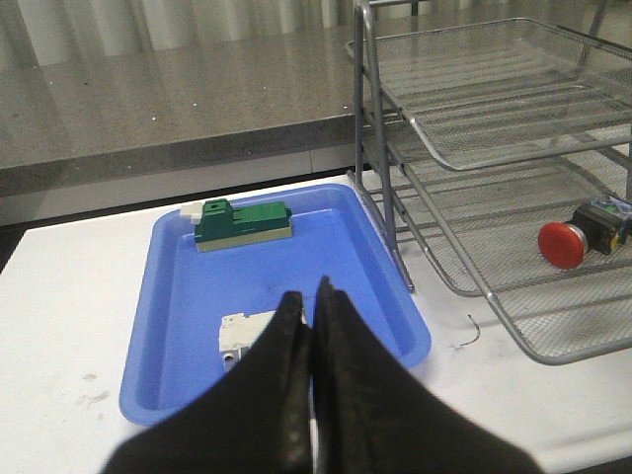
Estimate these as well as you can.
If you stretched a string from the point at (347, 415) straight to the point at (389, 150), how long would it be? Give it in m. 0.435m.
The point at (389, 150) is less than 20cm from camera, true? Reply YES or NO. NO.
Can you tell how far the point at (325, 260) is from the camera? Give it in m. 0.552m.
